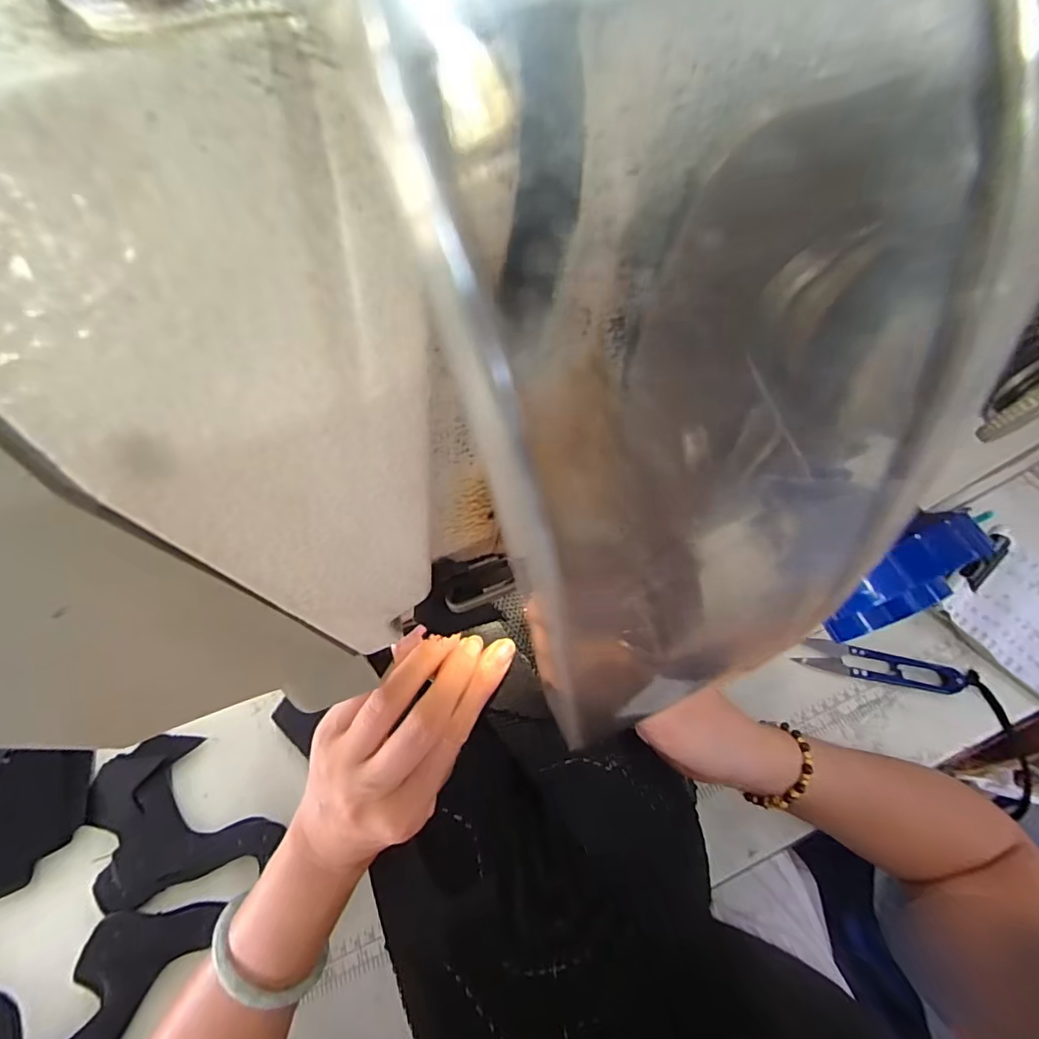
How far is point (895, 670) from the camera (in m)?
0.409
